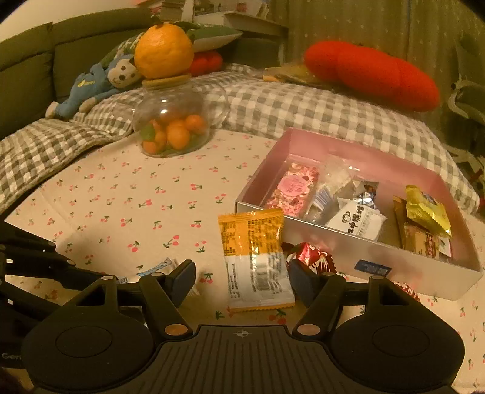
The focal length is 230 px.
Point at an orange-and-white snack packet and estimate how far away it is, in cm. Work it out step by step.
Position in the image: (256, 258)
Edges: (225, 264), (283, 257)
Span in the image = √((283 - 225)² + (264 - 257)²) = 58 px
Real span ≈ 3.9 cm
Distance = focal length · real span / span in the image = 230 · 3.9 / 58 = 15.5 cm
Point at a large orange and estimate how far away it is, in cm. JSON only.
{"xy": [164, 51], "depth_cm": 25.7}
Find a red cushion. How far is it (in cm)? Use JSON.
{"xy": [373, 73], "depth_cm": 34.2}
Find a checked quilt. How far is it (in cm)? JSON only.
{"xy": [303, 112], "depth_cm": 36.4}
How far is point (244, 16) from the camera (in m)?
1.09
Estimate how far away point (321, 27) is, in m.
1.38
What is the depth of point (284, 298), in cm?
13.7
